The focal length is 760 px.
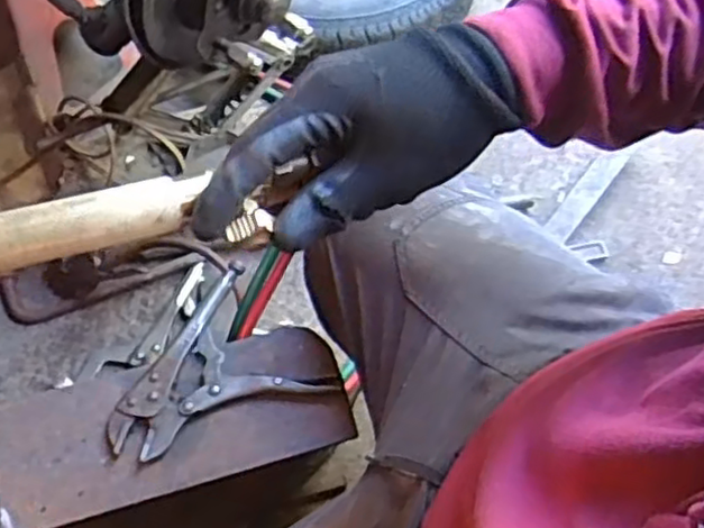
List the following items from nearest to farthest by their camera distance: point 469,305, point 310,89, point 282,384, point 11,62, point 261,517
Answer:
point 310,89 < point 469,305 < point 282,384 < point 261,517 < point 11,62

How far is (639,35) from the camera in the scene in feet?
1.312

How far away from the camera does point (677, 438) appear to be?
13.04 inches

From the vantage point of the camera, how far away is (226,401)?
0.710 m

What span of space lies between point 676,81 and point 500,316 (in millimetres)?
257

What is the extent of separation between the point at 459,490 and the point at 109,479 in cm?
33.7

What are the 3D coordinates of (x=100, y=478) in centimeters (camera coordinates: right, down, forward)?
(-22.6, 19.2, 67.6)

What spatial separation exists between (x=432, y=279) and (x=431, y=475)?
165 mm

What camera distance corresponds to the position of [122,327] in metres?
1.024

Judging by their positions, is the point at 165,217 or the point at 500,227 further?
the point at 500,227

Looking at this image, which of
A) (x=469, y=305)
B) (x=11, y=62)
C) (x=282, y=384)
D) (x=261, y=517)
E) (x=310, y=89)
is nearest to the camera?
(x=310, y=89)

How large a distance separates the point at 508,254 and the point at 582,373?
18.0cm

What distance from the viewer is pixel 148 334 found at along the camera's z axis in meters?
1.008

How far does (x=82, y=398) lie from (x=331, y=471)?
357 mm

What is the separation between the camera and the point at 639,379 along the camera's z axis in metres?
0.434

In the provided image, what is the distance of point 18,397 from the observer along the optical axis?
0.969 metres

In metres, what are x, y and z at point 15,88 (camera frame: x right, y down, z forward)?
(-0.457, -0.238, 1.017)

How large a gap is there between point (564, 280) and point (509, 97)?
28.1cm

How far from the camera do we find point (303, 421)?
0.719m

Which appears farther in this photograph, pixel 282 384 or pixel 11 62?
pixel 11 62

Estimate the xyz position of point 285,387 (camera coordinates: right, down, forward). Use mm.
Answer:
(-63, 116, 717)

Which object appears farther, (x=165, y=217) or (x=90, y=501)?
(x=90, y=501)

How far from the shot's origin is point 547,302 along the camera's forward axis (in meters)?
0.627
